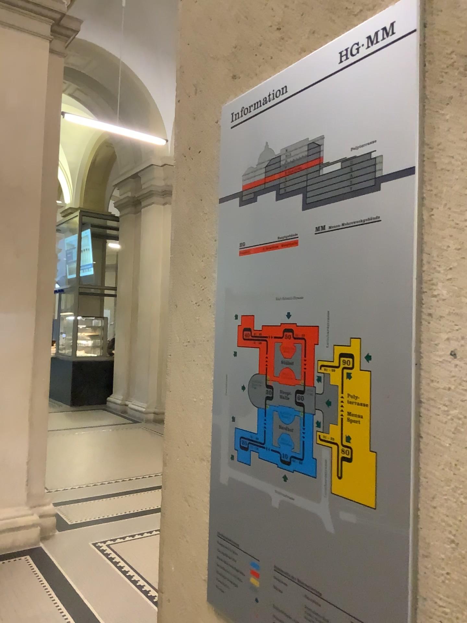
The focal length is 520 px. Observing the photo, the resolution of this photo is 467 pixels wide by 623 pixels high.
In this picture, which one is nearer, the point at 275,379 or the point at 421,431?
the point at 421,431

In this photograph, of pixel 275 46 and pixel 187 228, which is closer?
pixel 275 46

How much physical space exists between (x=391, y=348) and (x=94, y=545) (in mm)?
3879

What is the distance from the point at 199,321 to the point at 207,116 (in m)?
0.40

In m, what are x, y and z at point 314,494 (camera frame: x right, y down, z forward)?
(0.11, 0.26, 0.72)

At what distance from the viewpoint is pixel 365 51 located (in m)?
0.69

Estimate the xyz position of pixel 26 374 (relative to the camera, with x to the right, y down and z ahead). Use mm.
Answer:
(-1568, 534, 3955)

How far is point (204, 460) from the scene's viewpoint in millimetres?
972

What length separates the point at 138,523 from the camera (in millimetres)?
4289

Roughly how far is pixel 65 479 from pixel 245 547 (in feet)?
14.5

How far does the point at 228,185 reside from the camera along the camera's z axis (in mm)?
941

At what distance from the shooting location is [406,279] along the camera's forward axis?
0.62 metres

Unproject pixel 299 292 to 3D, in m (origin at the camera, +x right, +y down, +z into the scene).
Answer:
(0.10, -0.02, 0.77)

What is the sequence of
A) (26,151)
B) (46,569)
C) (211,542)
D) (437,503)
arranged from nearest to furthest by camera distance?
(437,503), (211,542), (46,569), (26,151)

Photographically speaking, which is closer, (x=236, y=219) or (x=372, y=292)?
(x=372, y=292)

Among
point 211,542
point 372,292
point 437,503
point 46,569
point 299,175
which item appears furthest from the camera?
point 46,569

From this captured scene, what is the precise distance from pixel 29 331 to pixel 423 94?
3816 millimetres

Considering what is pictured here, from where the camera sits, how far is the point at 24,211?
13.0 ft

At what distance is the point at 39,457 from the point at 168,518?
11.2ft

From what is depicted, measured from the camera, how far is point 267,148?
851mm

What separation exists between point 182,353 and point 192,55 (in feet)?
2.04

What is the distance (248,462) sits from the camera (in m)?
0.85

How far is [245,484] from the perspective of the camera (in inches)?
33.5
